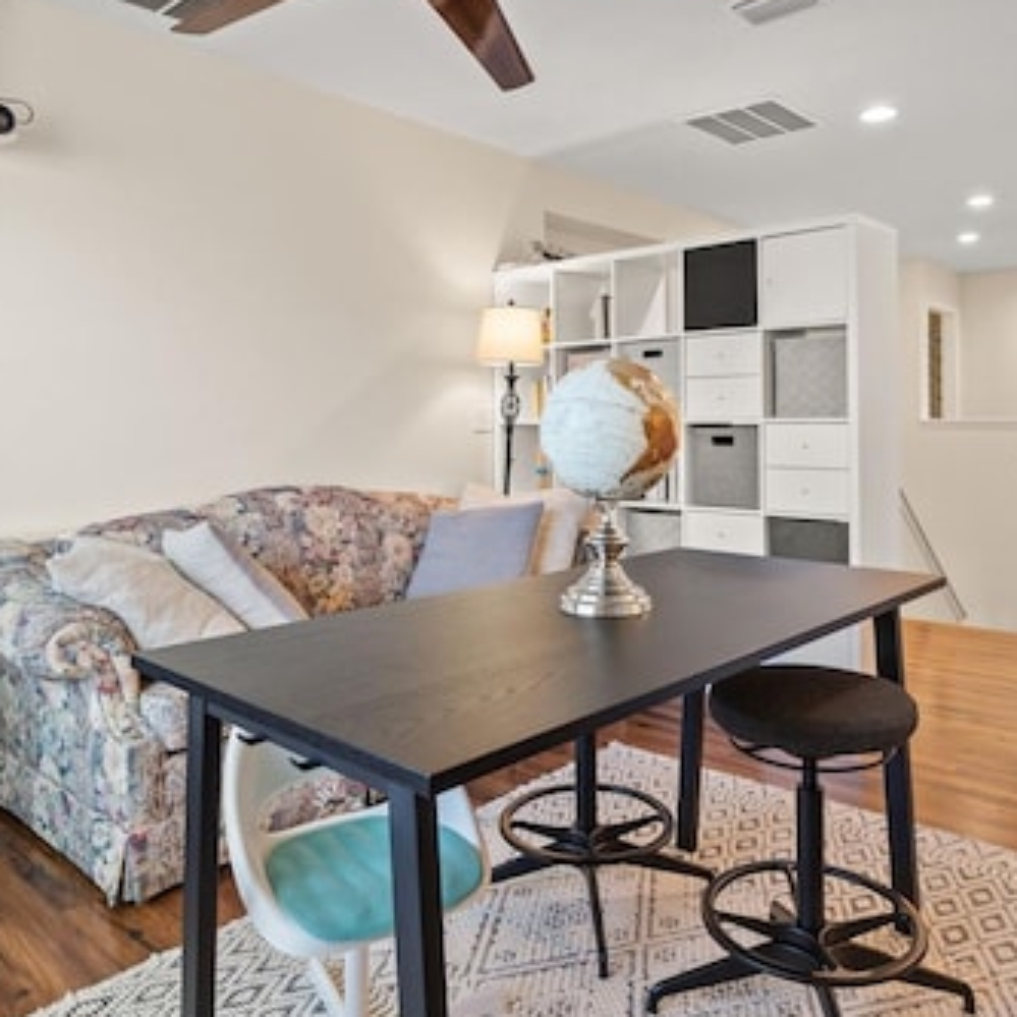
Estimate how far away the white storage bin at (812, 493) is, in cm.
369.1
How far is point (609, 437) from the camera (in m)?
1.662
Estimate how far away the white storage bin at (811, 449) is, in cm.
370.1
